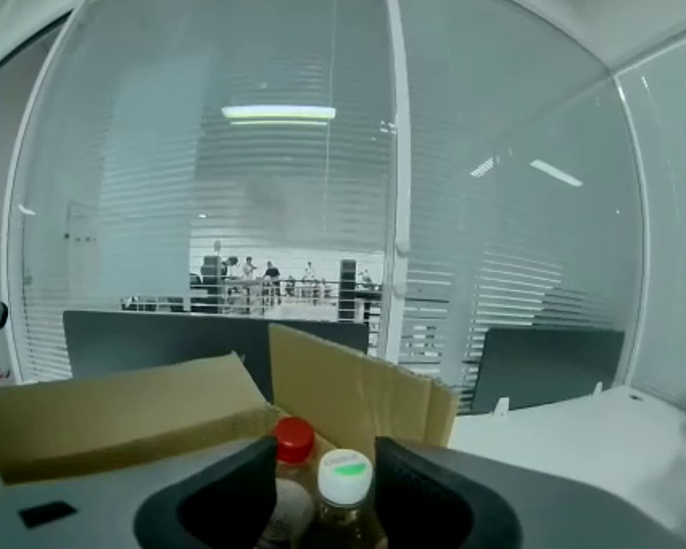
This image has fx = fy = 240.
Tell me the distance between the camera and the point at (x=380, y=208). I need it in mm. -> About 589 mm.
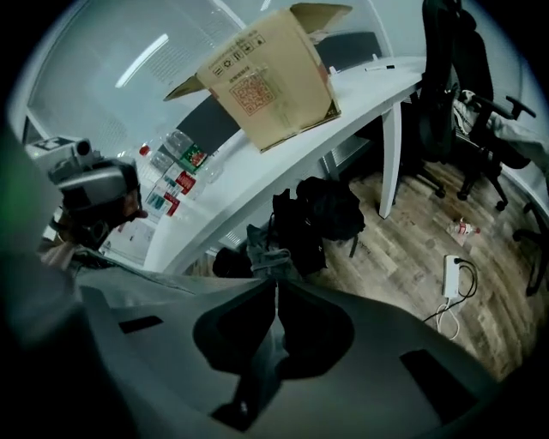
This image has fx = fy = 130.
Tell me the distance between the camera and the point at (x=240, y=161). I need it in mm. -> About 347 mm.
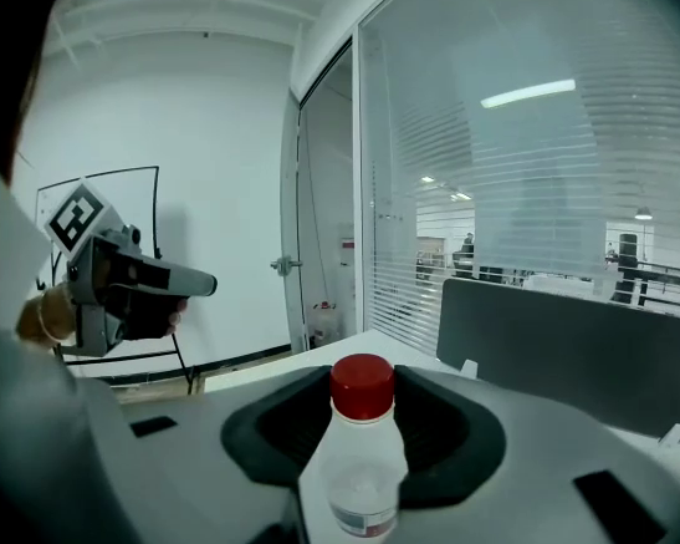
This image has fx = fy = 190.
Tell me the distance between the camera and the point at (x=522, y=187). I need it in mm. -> About 297 mm.
